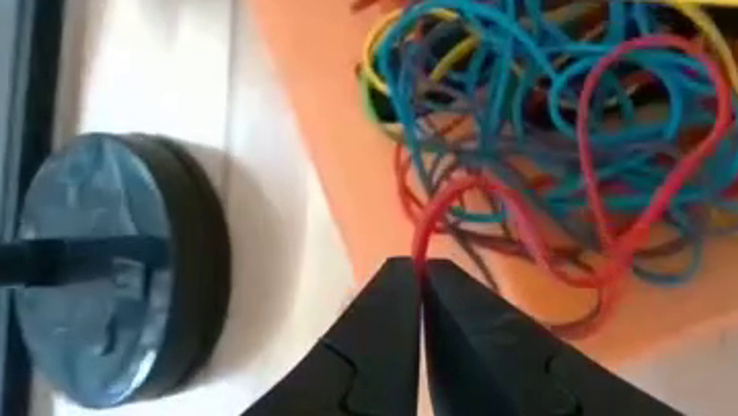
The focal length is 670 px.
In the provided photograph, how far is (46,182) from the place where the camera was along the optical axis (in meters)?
0.316

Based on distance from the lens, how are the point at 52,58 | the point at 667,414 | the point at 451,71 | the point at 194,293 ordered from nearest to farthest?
the point at 667,414, the point at 451,71, the point at 194,293, the point at 52,58

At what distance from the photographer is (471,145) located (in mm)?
188

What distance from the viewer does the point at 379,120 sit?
0.658ft

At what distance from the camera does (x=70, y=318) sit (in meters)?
0.305

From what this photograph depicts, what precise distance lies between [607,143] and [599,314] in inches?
2.09

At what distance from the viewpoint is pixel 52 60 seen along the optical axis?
361 mm

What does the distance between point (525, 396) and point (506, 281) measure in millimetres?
147

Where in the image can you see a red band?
(440, 204)

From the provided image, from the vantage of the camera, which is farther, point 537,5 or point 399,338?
point 537,5

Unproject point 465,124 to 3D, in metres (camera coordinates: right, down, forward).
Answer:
(0.028, -0.024, 0.192)

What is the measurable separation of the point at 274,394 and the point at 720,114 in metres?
0.134

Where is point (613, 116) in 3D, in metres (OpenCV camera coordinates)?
(0.065, -0.025, 0.177)

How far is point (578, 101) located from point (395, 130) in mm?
53

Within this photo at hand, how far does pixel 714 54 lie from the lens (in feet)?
0.526

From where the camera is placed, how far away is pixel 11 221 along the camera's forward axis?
1.171 feet

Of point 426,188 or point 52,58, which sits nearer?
point 426,188

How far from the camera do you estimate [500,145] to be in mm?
184
